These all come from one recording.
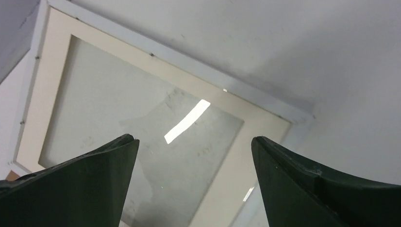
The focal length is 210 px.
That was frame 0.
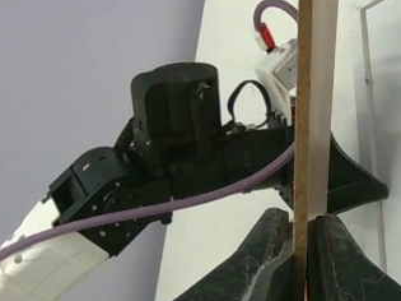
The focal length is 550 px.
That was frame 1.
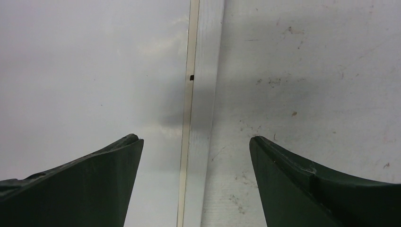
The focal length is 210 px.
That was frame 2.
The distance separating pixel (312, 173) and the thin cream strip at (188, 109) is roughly 135mm.
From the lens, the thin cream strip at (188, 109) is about 198mm away.
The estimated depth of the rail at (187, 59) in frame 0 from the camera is 300mm.
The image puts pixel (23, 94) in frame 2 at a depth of 209mm.
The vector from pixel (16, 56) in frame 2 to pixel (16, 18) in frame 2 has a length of 35mm.
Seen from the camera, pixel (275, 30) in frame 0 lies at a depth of 270mm.
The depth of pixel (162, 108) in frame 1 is 456mm.
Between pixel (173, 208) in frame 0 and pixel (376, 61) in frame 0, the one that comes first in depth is pixel (376, 61) in frame 0.
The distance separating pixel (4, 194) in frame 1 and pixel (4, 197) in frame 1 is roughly 4mm.
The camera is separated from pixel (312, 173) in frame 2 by 77mm.
